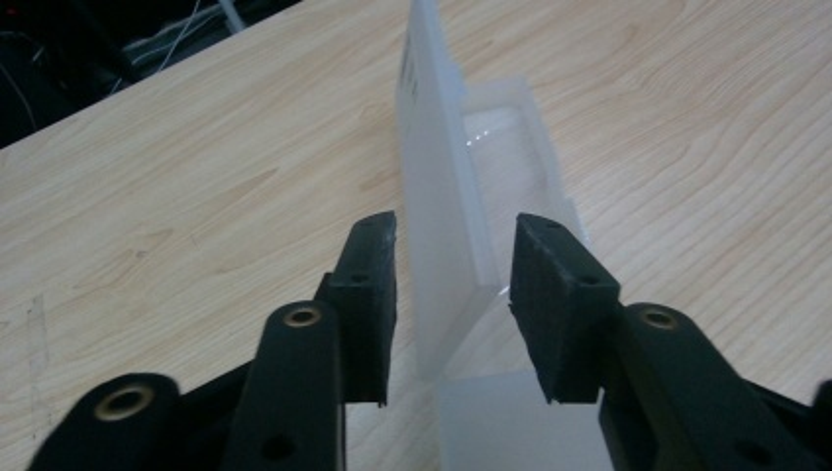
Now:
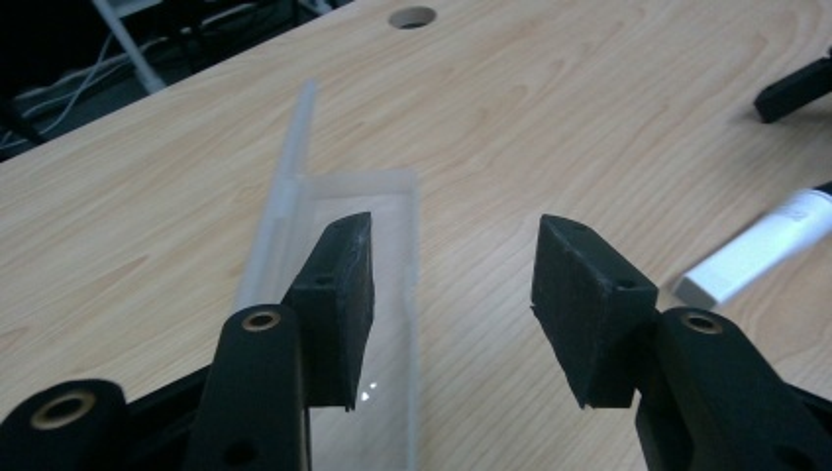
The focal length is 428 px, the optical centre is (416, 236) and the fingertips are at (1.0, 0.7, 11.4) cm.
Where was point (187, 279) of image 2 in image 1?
[318, 192]
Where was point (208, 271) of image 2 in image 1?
[339, 185]
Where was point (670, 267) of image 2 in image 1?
out of view
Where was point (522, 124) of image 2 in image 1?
[683, 40]
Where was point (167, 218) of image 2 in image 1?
[294, 134]
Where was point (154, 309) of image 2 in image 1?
[287, 218]
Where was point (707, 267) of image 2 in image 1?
out of view
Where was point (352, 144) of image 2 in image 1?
[481, 63]
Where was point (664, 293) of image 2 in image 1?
out of view
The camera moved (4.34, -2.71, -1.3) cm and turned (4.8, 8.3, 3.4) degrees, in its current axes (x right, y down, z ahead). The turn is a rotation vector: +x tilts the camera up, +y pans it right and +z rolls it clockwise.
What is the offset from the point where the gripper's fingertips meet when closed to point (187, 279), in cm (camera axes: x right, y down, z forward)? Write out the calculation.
In image 1: (318, 192)
Lens distortion: small
With the camera's turn undone = (318, 192) rotated by (-4.8, -8.3, -3.4) degrees = (249, 235)
Shift in x = 249 − 187 = 62 px
Pixels from centre = 249 − 416 = -167 px
Depth = (focal length × move right − pixels from centre × move ahead) / shift = (428 × 4.34 − (-167) × (-1.3)) / 62 = (1857.52 − 217.1) / 62 = 1640.42 / 62 = 26.5 cm
Right of the camera = (x − centre x) × depth / focal length = (187 − 416) × 26.5 / 428 = -14.2 cm
Down from the camera = (y − centre y) × depth / focal length = (279 − 236) × 26.5 / 428 = 2.7 cm
From the fingertips = (right, down, depth) − fingertips = (-14.2, 2.7, 26.5) − (1.0, 0.7, 11.4) = (-15.2, 2.0, 15.1) cm
Would the fingertips close on that exact spot? no
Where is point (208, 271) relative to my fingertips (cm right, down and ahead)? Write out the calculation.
In image 1: (339, 185)
Lens distortion: small
With the camera's turn undone = (339, 185) rotated by (-4.8, -8.3, -3.4) degrees = (272, 227)
Shift in x = 272 − 208 = 64 px
Pixels from centre = 272 − 416 = -144 px
Depth = (focal length × move right − pixels from centre × move ahead) / shift = (428 × 4.34 − (-144) × (-1.3)) / 64 = (1857.52 − 187.2) / 64 = 1670.32 / 64 = 26.1 cm
Right of the camera = (x − centre x) × depth / focal length = (208 − 416) × 26.1 / 428 = -12.7 cm
Down from the camera = (y − centre y) × depth / focal length = (271 − 236) × 26.1 / 428 = 2.1 cm
From the fingertips = (right, down, depth) − fingertips = (-12.7, 2.1, 26.1) − (1.0, 0.7, 11.4) = (-13.7, 1.4, 14.7) cm
Would the fingertips close on that exact spot? no
